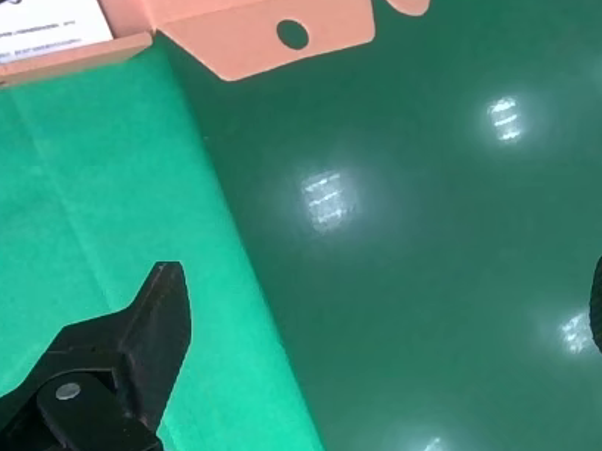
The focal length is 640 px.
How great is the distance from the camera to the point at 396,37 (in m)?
0.586

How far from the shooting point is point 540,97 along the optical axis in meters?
0.713

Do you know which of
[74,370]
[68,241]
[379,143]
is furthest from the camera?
[379,143]

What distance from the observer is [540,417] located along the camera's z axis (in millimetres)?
666

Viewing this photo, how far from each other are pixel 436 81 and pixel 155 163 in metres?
0.300

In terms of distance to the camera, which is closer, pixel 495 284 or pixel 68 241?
pixel 68 241

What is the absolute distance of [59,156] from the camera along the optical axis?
1.341 ft

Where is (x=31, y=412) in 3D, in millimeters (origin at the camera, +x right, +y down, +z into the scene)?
(-42, 30, 104)

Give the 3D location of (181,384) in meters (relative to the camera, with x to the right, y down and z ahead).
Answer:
(-0.080, 0.108, 0.439)

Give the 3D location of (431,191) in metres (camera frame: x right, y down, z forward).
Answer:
(0.124, -0.031, 0.597)

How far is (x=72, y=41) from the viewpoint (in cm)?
41.7

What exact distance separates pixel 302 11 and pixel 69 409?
0.471m

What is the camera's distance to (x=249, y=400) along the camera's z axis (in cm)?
46.7

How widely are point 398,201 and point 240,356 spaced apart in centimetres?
20.3

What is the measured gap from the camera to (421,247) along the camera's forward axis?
0.584m

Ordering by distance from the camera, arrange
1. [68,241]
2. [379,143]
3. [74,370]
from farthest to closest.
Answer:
[379,143] > [68,241] > [74,370]

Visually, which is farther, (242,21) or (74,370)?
(242,21)

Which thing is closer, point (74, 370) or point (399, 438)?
point (74, 370)

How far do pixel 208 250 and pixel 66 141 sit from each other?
0.382 ft

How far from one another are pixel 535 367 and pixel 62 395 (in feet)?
2.117

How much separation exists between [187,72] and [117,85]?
0.053 m

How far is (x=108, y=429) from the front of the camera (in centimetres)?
9.4

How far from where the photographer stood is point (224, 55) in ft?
1.569
